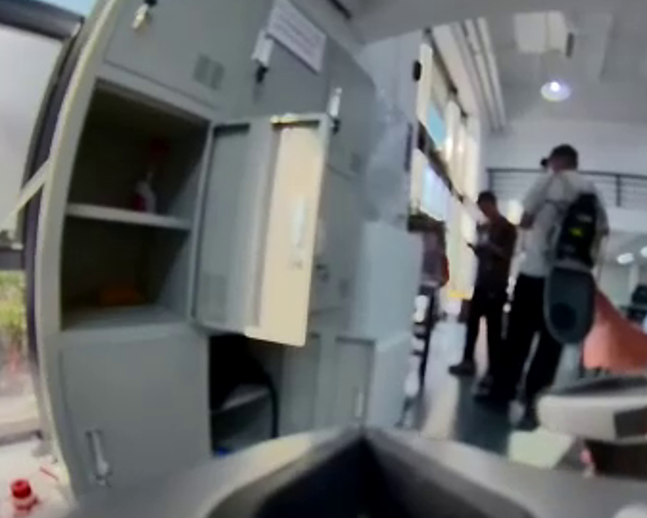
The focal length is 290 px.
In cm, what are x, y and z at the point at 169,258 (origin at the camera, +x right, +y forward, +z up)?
(-37.1, 66.9, 0.6)

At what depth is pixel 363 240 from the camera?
1.103 meters

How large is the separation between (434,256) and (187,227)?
2.339m

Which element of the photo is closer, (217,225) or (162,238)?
(217,225)

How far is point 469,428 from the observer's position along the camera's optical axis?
50.81 inches

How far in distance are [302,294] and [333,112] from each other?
649 mm

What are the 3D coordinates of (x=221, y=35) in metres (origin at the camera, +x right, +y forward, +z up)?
(-0.235, 0.558, 0.499)

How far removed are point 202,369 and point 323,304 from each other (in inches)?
16.98

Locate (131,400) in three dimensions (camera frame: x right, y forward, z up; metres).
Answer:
(-0.367, 0.462, -0.255)

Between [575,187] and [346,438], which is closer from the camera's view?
[346,438]

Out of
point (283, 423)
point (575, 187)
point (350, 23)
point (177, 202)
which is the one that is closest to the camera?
point (177, 202)

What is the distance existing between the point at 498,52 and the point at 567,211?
15.622 ft

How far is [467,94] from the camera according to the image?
4827 millimetres

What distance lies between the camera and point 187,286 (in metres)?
0.576

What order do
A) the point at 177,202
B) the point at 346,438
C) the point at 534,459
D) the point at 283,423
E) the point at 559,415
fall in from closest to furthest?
the point at 346,438 < the point at 559,415 < the point at 177,202 < the point at 283,423 < the point at 534,459

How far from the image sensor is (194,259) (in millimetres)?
575

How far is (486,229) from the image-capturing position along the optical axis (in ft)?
6.457

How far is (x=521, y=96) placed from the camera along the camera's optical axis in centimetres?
505.1

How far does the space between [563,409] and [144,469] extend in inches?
27.61

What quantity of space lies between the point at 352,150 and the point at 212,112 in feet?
1.744

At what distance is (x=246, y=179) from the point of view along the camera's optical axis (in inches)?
21.73

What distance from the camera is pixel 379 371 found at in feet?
3.609

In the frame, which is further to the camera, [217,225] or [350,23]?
[350,23]
